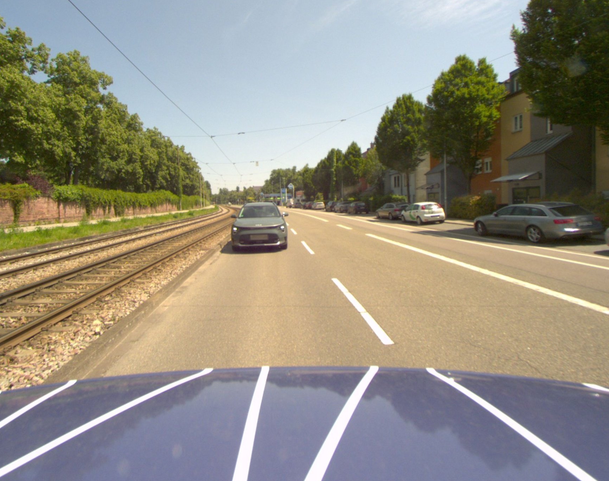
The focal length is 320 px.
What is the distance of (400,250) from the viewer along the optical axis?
10.6 meters

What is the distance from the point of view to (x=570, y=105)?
14.3 m

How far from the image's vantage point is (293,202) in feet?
246

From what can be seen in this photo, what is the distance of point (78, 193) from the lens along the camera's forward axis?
23.8 metres

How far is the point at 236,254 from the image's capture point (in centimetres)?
1039

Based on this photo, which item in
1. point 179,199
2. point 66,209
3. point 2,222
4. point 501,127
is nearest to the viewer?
point 2,222

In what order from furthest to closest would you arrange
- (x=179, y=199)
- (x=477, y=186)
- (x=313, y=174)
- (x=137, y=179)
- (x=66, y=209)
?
(x=313, y=174) → (x=179, y=199) → (x=137, y=179) → (x=477, y=186) → (x=66, y=209)

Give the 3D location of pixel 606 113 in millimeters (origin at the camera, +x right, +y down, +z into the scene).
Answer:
(11775, -5109, 13828)

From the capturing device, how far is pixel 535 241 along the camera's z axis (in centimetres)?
1329

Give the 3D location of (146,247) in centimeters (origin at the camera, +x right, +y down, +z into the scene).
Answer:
(-634, 29, 1222)

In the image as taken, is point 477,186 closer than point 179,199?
Yes

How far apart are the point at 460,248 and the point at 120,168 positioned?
137ft

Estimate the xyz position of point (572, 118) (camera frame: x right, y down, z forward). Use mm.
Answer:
(11812, -5556, 15474)

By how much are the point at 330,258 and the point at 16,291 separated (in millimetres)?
7473

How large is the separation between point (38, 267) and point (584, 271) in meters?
14.0

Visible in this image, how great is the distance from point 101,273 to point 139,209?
113 ft

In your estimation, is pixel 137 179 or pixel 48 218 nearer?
pixel 48 218

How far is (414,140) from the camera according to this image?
1307 inches

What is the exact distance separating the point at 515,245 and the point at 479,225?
2.74m

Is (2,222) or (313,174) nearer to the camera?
(2,222)

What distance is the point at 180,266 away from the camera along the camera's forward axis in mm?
8432

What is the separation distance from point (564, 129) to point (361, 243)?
1618 centimetres

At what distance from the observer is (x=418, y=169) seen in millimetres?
39024
